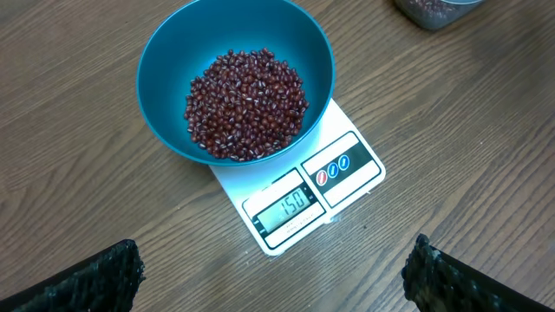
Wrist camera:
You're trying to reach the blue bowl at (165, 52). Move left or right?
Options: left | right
left
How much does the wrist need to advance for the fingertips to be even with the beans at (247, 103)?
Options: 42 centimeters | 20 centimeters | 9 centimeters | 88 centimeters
20 centimeters
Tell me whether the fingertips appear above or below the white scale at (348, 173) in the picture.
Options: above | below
below
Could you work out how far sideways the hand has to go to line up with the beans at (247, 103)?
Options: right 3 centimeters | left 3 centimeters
left 3 centimeters
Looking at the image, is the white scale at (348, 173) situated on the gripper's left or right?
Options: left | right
right
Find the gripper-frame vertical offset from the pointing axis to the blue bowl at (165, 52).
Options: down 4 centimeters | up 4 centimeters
up 4 centimeters
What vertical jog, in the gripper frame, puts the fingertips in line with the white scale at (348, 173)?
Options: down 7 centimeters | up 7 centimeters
down 7 centimeters
